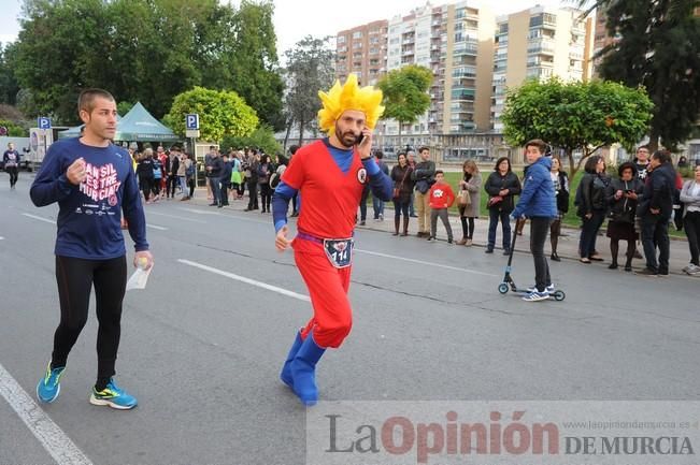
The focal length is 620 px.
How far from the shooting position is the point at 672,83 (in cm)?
2523

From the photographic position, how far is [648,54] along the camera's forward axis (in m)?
25.4

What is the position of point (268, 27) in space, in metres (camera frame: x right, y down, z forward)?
(-6.43, -16.15, 48.47)

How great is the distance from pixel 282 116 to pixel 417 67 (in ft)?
82.1

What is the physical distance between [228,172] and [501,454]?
18.9 metres

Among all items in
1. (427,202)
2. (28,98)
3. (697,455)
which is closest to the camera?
(697,455)

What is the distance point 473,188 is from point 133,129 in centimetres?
2187

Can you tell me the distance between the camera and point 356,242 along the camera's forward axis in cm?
1319

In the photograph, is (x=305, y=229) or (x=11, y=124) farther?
(x=11, y=124)

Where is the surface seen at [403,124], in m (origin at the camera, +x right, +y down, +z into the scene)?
(6.91, -13.95, 79.19)

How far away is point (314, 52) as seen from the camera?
5747 cm

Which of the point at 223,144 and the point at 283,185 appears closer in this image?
the point at 283,185

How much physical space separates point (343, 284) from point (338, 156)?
864 millimetres

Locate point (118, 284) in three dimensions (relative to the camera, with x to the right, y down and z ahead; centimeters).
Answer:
(-149, 33, 396)

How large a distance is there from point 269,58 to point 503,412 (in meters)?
48.1

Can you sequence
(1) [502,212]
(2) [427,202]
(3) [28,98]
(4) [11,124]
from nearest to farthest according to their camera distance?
(1) [502,212] < (2) [427,202] < (3) [28,98] < (4) [11,124]

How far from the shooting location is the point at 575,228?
1602 centimetres

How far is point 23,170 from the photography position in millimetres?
44500

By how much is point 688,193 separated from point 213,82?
127 ft

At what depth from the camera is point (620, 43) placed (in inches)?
1009

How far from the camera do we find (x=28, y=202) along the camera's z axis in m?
19.3

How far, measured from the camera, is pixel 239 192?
25016mm

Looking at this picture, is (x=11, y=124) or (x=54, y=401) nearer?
(x=54, y=401)
